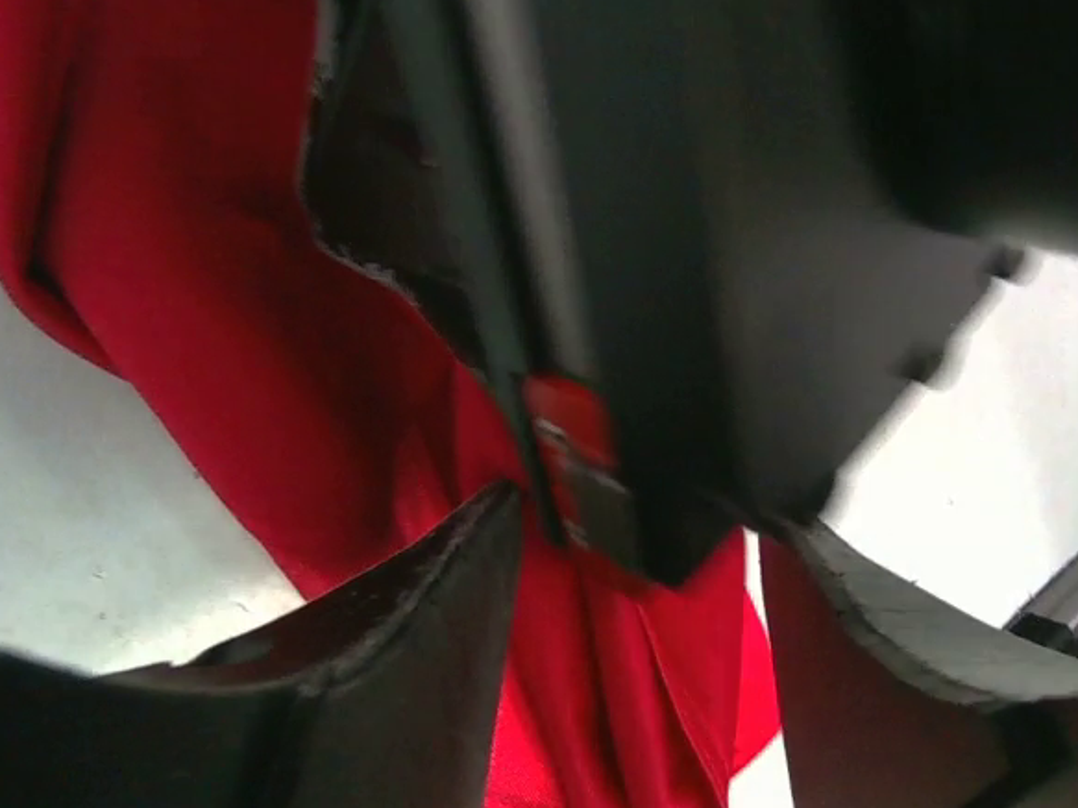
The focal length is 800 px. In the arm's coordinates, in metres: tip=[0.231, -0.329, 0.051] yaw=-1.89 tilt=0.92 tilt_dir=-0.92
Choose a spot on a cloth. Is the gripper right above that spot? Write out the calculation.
Cloth: pixel (82, 97)
Spot straight below the gripper: (531, 470)
Gap right in the image ~ -0.078 m
Gap up in the image ~ 0.072 m
Image right, in the arm's axes = (cos(yaw), sin(yaw)) = (cos(-1.89), sin(-1.89)) = (-0.314, -0.949)
Image up, in the arm's axes = (-sin(yaw), cos(yaw)) = (0.949, -0.314)
Move = gap right * image right + gap up * image up = -0.078 * (-0.314, -0.949) + 0.072 * (0.949, -0.314) = (0.093, 0.051) m
Goal = tip + move = (0.231, -0.329) + (0.093, 0.051) = (0.324, -0.278) m
Distance to move = sqrt(0.093**2 + 0.051**2) = 0.106 m
Lined up (within 0.02 m)? 0.106 >= 0.02, so no
